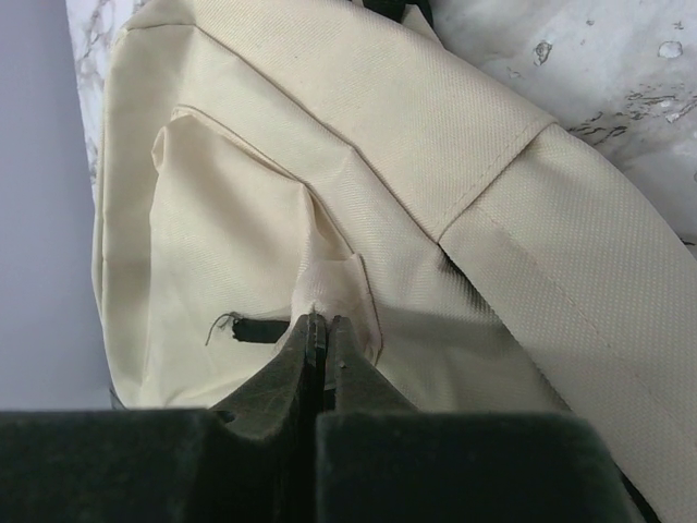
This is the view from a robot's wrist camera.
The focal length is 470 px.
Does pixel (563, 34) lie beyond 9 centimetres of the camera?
yep
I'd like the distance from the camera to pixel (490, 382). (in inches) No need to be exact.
6 inches from the camera.
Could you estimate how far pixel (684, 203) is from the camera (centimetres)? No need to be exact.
The depth is 15 centimetres.
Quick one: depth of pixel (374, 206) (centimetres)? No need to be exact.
17 centimetres.
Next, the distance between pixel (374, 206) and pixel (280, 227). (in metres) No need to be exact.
0.05 metres
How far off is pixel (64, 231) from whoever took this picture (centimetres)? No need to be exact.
The depth is 70 centimetres.
